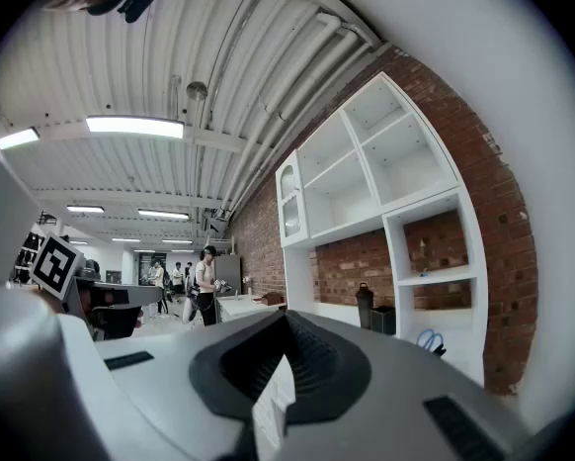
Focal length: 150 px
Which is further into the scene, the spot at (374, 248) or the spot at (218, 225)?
the spot at (218, 225)
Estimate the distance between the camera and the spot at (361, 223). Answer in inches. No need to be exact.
about 24 in
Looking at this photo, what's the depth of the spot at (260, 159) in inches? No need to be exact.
about 72 in
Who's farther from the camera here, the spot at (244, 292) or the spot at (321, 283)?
the spot at (244, 292)
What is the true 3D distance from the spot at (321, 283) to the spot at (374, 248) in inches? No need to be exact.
about 20 in
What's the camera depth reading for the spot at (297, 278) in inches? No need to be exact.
about 41 in
